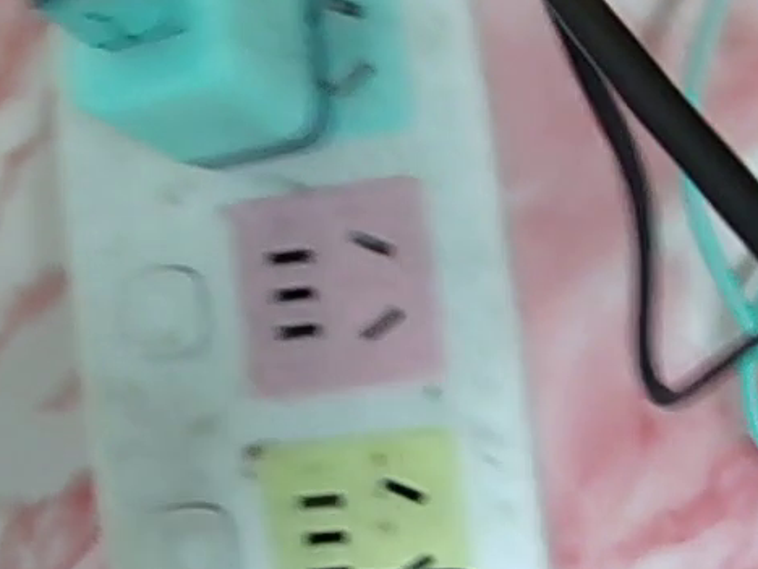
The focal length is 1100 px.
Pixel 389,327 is 3 cm above the table.
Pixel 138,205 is 3 cm above the table.
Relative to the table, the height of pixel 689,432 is 0 cm.
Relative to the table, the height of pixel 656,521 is 0 cm.
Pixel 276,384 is 3 cm above the table.
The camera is 21 cm above the table.
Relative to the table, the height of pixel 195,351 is 3 cm.
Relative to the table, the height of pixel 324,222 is 3 cm.
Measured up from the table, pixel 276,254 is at 3 cm.
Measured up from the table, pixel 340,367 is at 3 cm.
